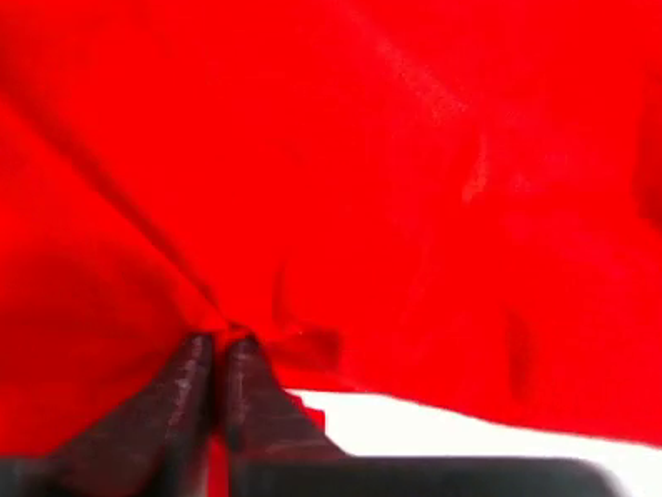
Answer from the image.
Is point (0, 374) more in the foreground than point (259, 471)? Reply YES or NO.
NO.

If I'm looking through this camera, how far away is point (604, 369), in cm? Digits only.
15.9

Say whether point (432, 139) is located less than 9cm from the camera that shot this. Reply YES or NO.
NO.

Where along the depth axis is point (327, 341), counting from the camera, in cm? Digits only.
14.1

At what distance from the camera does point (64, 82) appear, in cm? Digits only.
12.6

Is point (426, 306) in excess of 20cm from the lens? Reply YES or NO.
NO.

